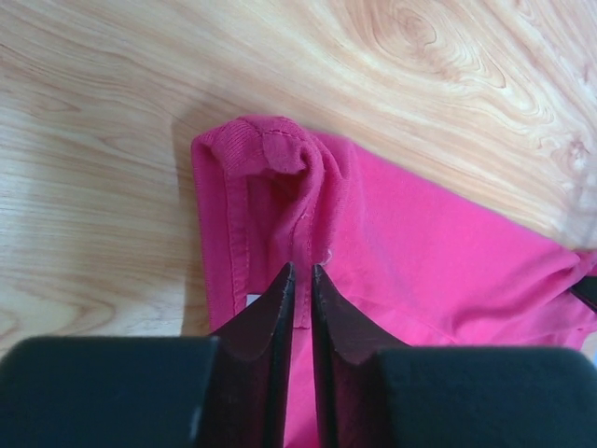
The distance from the camera to the pink cloth at (438,268) is 10.1 inches.
The horizontal offset in the image from the tool tip to the pink cloth at (438,268) is 3.8 inches right.
